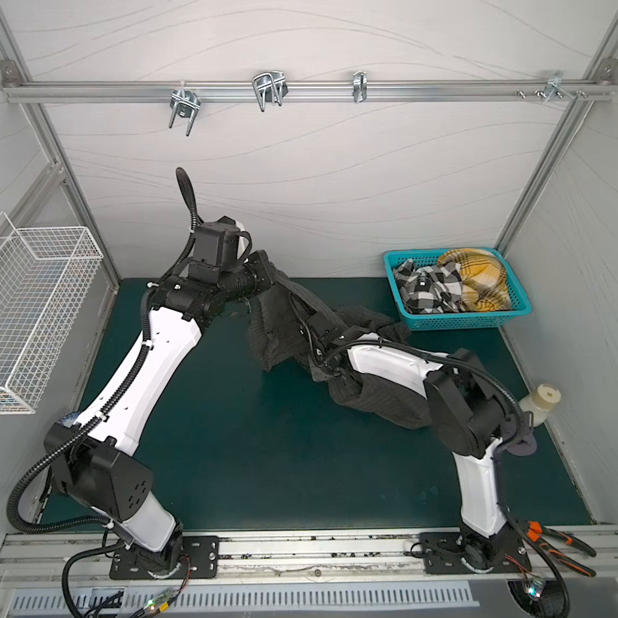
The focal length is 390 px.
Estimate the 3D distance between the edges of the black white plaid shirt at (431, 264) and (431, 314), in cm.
16.9
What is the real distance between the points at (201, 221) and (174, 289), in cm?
19.0
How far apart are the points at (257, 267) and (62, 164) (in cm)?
63.4
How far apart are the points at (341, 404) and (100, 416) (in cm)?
62.3
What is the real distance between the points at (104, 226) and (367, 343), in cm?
85.2
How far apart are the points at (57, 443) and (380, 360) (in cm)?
46.3
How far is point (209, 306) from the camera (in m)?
0.534
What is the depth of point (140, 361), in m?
0.468
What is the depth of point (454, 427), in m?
0.533
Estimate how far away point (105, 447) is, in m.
0.423
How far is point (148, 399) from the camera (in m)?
0.469
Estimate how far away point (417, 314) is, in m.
1.061
